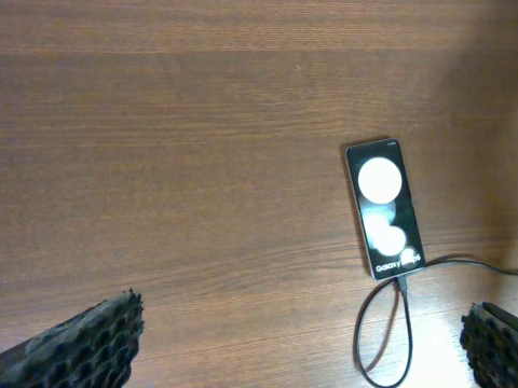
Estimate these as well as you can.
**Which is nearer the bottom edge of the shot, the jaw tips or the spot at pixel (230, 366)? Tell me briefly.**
The spot at pixel (230, 366) is closer to the bottom edge than the jaw tips.

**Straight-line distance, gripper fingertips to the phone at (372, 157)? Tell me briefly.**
35.0 cm.

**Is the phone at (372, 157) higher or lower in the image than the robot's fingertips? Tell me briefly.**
In the image, the phone at (372, 157) appears higher than the robot's fingertips.

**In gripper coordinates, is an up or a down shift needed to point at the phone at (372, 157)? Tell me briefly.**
It's down.

